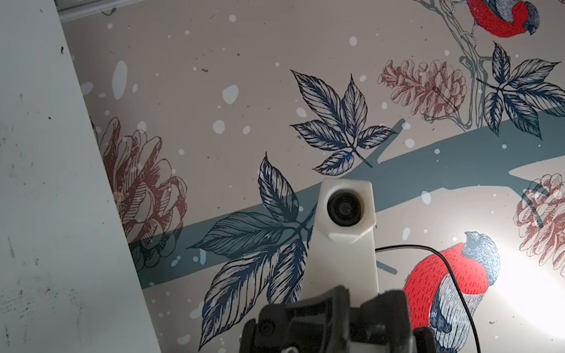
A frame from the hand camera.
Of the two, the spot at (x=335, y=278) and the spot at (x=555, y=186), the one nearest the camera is the spot at (x=335, y=278).
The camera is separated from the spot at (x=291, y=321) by 15.4 centimetres.
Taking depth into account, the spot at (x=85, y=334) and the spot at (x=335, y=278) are 43.4 centimetres apart.
